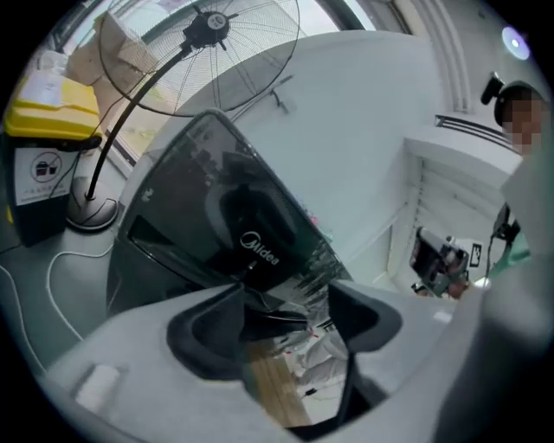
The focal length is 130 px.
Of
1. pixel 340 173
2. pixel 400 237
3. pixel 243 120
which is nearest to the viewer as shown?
pixel 243 120

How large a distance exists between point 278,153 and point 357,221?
1.164 metres

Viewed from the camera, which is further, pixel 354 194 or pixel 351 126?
pixel 354 194

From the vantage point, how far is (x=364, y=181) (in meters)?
1.120

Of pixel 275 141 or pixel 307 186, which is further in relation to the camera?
pixel 307 186

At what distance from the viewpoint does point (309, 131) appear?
0.757m

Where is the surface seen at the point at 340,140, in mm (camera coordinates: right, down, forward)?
(447, -597, 847)

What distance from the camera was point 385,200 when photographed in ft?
4.563

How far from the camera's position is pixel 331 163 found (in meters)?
0.927

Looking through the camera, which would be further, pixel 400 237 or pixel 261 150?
pixel 400 237

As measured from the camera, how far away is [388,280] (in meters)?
3.083

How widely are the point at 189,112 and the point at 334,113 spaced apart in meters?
0.885

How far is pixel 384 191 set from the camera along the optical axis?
1.301 metres

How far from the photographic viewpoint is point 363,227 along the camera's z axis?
1.504m

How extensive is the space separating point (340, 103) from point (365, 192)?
2.847 feet

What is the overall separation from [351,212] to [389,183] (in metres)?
0.647

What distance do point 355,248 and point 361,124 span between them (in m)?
1.543

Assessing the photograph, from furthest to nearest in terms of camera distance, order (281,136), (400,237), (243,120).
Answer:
1. (400,237)
2. (281,136)
3. (243,120)

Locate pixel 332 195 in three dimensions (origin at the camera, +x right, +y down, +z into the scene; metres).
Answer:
(0.449, -0.215, 1.083)

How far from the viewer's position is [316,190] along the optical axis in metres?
1.010

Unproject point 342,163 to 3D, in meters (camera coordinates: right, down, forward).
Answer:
(0.493, -0.451, 0.952)

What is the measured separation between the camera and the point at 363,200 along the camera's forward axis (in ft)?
4.088

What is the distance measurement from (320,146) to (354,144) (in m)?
0.334
